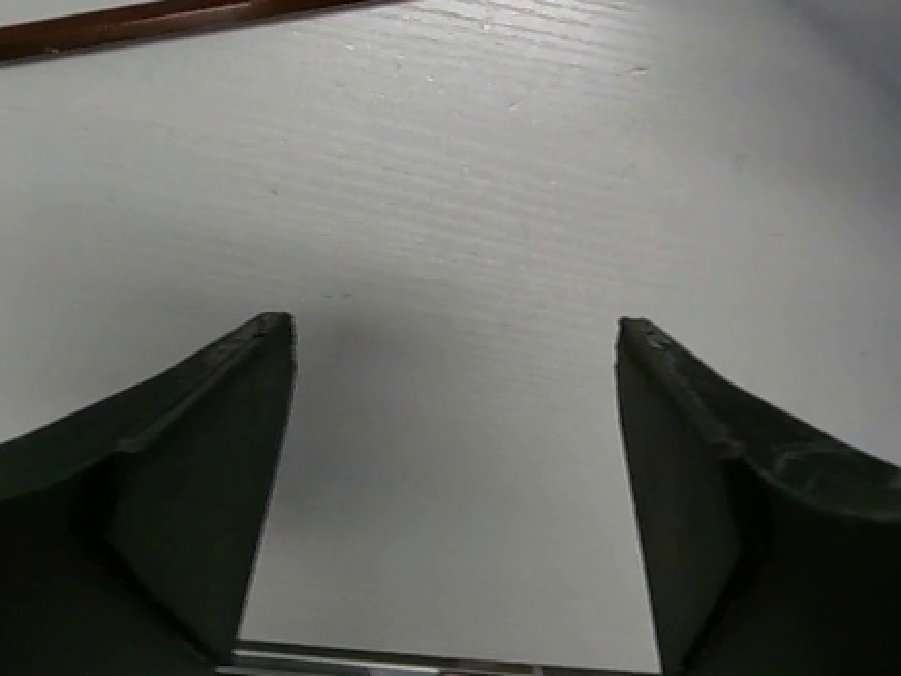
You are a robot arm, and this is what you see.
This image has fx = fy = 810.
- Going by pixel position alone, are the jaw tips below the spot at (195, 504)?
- no
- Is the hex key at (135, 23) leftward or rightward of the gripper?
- left
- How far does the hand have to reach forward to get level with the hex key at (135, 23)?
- 125 millimetres
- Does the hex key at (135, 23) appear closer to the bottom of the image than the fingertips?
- no
